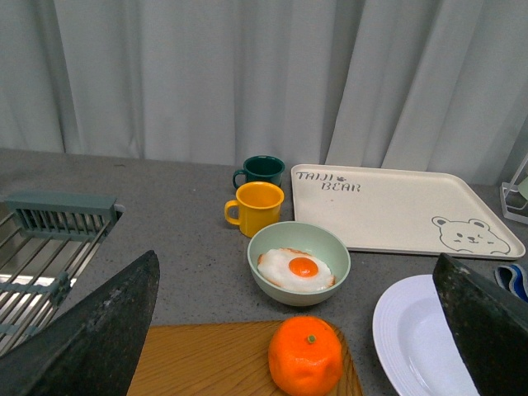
Calculate the end-effector-frame translation, excluding approach, that aligns the gripper with the orange. Roughly is fine.
Right by 3 centimetres / down by 20 centimetres
Straight-line distance, gripper fingertips to the plate seen at (418,355)? Roughly is fine.
36 centimetres
Is the orange still farther away than 7 centimetres along the line the tool tip is pointing?
Yes
